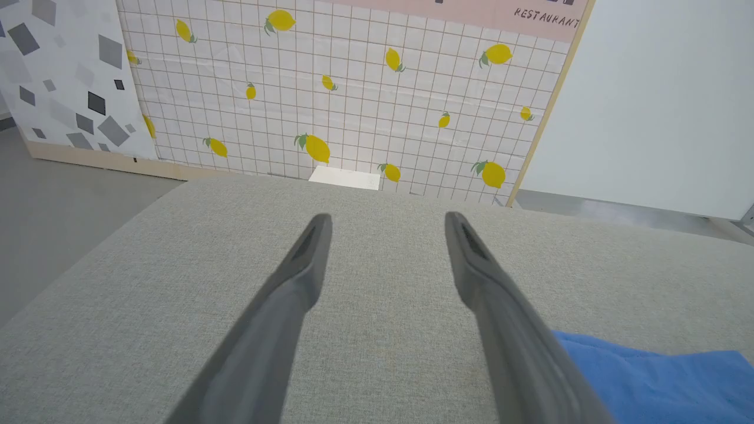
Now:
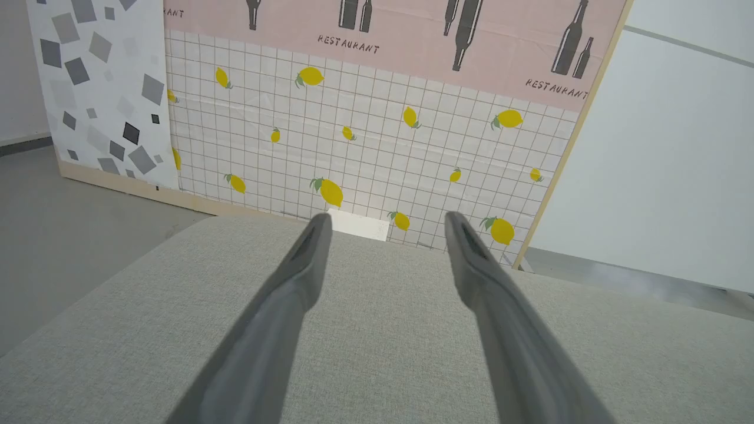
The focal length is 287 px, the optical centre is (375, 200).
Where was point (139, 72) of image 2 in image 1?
[92, 33]
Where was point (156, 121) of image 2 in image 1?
[121, 87]
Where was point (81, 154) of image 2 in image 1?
[48, 132]
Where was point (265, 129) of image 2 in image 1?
[239, 85]
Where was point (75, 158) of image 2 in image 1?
[42, 136]
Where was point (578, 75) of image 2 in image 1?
[569, 2]
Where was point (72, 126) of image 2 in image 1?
[31, 102]
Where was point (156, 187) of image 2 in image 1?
[134, 159]
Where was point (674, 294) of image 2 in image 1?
[659, 225]
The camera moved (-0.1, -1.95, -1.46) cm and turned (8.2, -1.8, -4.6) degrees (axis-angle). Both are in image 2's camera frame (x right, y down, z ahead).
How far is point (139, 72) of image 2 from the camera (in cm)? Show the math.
Same point in image 1: (92, 33)
Lens distortion: too large to triangulate
Estimated depth ≈ 90.6 cm
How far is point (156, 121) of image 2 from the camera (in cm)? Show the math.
Same point in image 1: (121, 87)
Lens distortion: too large to triangulate
Estimated depth ≈ 97.4 cm
